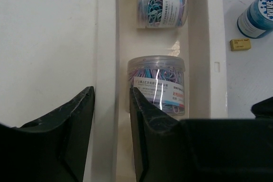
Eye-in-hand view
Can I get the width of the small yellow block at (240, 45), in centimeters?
2.4 cm
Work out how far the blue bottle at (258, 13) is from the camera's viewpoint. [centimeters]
31.7 cm
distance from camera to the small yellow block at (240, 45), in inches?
14.3 in
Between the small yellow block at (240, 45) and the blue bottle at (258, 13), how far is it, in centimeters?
6.7 cm
